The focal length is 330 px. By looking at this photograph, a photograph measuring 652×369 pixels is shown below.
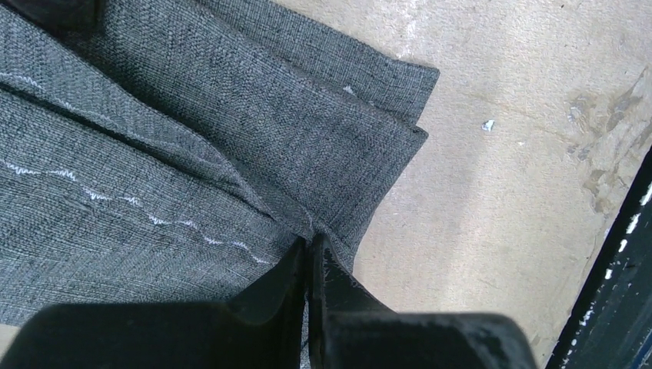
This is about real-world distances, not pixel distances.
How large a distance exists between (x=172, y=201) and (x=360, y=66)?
91mm

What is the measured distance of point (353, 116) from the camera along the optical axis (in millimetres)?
133

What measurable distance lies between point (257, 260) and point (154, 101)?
3.04 inches

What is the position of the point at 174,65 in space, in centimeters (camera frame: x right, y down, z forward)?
(-5.6, -4.3, 11.7)

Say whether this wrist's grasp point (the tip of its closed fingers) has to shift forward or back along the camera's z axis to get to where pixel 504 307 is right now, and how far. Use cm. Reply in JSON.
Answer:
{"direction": "forward", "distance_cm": 5.4}

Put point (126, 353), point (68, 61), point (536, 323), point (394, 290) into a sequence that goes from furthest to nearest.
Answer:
1. point (536, 323)
2. point (394, 290)
3. point (68, 61)
4. point (126, 353)

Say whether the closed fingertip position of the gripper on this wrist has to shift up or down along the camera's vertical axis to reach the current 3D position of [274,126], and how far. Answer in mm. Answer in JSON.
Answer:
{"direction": "up", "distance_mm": 49}

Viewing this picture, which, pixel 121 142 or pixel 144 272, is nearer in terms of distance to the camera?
pixel 121 142

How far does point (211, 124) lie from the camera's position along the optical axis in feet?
0.419

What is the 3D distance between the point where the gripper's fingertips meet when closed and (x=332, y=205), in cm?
1.9

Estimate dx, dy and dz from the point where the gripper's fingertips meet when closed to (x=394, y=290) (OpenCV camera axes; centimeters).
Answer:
(4.3, 3.2, 3.4)

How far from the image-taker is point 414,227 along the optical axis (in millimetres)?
167

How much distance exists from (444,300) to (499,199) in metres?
0.067

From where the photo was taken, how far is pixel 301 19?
0.120m

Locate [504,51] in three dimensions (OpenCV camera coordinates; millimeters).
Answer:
(74, -57, 139)

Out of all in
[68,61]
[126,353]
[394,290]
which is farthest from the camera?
[394,290]

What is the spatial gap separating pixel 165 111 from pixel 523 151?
0.160 metres

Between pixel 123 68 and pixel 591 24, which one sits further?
pixel 591 24

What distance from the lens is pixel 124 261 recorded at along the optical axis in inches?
5.40

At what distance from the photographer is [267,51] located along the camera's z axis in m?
0.119

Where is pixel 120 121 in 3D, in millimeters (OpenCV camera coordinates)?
(-74, -23, 114)

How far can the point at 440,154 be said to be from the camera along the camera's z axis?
0.501 ft

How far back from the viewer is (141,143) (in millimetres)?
120

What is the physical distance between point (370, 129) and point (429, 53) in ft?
0.128

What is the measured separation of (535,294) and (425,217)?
10.1 centimetres

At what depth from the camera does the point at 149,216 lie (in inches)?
5.11

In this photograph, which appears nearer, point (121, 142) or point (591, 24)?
point (121, 142)
